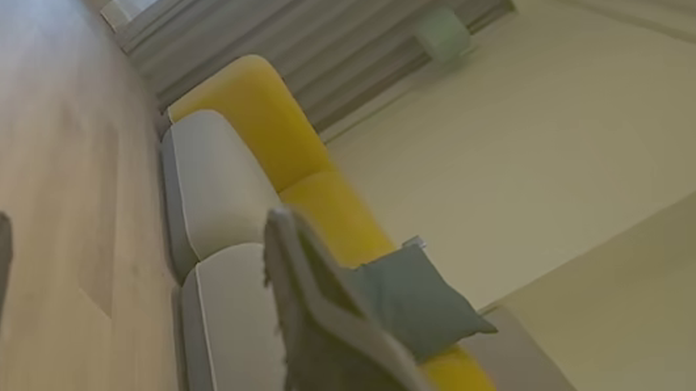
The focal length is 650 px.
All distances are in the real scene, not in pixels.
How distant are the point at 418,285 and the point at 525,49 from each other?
2119 millimetres

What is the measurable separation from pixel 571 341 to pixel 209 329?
1.500 metres

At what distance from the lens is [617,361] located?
8.304 ft

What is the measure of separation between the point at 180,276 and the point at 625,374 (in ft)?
4.943

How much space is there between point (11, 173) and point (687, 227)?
2.371m

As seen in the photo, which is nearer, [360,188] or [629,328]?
[629,328]

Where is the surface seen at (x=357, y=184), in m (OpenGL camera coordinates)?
(0.040, 0.062, -3.586)

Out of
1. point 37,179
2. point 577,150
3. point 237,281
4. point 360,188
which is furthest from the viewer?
point 360,188

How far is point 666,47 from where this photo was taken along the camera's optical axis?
3.350 metres

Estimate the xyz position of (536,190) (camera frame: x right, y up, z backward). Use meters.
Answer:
(0.749, 0.027, -3.000)

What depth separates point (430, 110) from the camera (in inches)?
151.13

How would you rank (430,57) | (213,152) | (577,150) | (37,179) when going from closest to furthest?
(37,179) < (213,152) < (577,150) < (430,57)

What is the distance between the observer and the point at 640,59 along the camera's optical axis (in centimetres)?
338.3

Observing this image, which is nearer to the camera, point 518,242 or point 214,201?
point 214,201

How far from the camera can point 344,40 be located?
12.979 ft

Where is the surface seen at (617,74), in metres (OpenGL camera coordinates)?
(1.198, 0.567, -3.366)

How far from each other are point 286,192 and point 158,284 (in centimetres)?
136.9

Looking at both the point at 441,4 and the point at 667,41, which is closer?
the point at 667,41

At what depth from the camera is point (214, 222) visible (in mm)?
2067

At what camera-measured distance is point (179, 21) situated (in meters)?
3.568

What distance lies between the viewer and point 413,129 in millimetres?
3784

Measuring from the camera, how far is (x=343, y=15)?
12.743ft

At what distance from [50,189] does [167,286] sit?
57.7 cm
